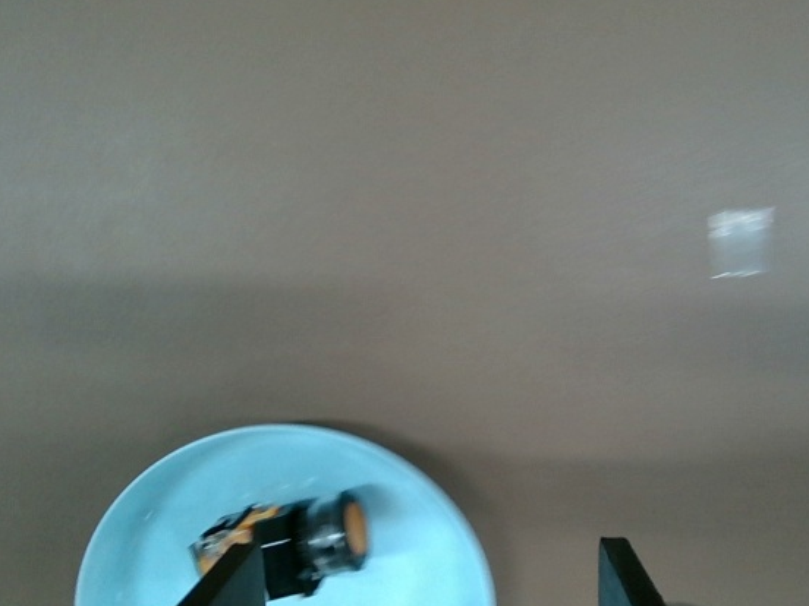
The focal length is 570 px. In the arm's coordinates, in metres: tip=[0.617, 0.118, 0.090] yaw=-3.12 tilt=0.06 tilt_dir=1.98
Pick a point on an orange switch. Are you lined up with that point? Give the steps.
Orange switch: pixel (312, 533)
Spot straight below the gripper: (443, 437)
Error right in the picture ≈ -0.056 m
Error up in the picture ≈ -0.030 m
Picture right, in the arm's axes = (cos(yaw), sin(yaw)) = (cos(-3.12), sin(-3.12)) = (-1.000, -0.022)
Picture up, in the arm's axes = (-sin(yaw), cos(yaw)) = (0.022, -1.000)
Move = error right × picture right + error up × picture up = -0.056 × (-1.000, -0.022) + (-0.030) × (0.022, -1.000) = (0.055, 0.031) m
New position = tip + move = (0.617, 0.118) + (0.055, 0.031) = (0.672, 0.149) m
Length of the move = √(0.055² + 0.031²) = 0.063 m
Lined up (within 0.02 m)? 0.063 ≥ 0.02, so no
